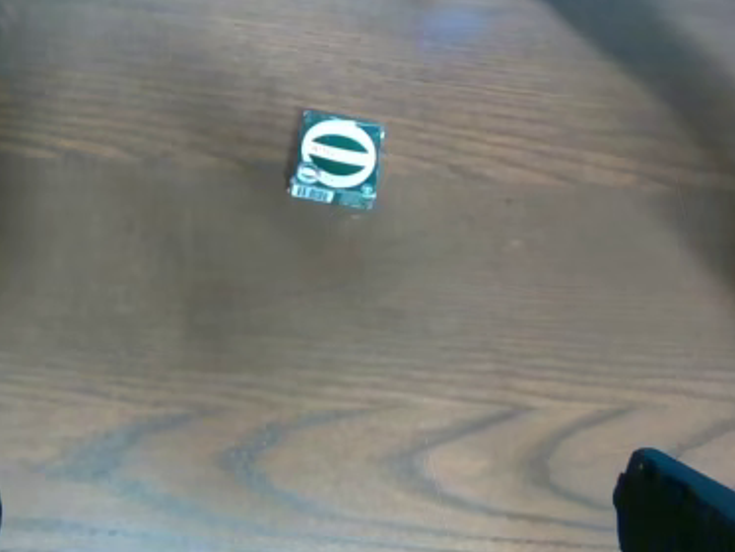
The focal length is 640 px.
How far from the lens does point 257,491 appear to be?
1.367 feet

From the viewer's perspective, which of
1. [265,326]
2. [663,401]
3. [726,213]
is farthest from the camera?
[726,213]

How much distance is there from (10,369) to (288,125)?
272mm

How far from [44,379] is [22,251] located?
3.67 inches

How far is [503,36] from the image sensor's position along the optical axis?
0.584 meters

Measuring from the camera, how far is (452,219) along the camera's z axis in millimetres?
512

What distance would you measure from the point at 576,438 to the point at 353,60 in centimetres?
34.5

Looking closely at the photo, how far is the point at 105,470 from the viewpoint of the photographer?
398mm

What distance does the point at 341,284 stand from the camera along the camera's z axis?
0.475 m

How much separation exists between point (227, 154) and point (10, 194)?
0.161m

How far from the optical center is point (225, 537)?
0.404 metres

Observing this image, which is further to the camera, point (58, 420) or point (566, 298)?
point (566, 298)

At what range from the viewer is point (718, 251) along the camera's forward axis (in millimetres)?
559

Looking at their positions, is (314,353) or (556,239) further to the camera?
(556,239)

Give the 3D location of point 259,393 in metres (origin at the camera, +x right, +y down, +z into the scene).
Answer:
(-0.075, 0.080, 0.436)

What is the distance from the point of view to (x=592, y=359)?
1.647ft

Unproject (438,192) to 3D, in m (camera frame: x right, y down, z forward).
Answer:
(0.055, -0.067, 0.517)

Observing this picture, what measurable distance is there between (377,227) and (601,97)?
0.250m

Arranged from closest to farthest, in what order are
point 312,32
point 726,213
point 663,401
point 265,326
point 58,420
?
point 58,420 → point 265,326 → point 663,401 → point 312,32 → point 726,213

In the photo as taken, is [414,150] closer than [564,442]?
No

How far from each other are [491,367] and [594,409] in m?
0.082

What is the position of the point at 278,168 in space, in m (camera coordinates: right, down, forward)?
(-0.070, -0.083, 0.492)

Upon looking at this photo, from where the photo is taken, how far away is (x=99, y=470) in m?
0.398
